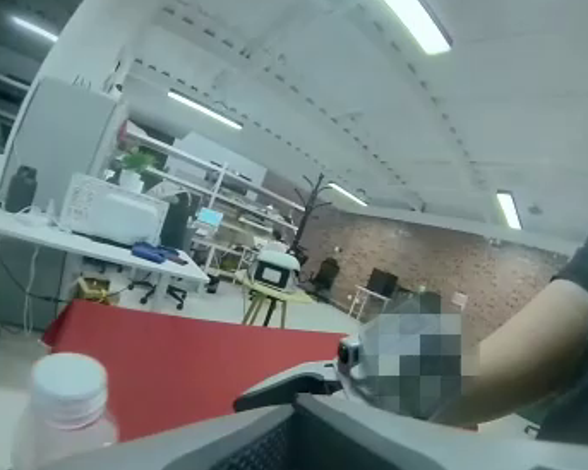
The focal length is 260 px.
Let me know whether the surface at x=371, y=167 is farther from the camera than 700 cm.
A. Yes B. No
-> B
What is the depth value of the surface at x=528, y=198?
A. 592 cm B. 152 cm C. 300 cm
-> C
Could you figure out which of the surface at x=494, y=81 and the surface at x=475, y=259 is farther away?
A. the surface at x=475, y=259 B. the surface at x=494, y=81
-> A
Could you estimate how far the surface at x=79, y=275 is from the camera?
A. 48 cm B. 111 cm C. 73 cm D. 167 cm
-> D
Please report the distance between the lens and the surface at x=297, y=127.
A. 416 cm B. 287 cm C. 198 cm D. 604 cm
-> A
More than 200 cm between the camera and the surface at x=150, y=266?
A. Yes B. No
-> B
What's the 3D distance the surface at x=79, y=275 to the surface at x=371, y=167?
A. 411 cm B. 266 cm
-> A
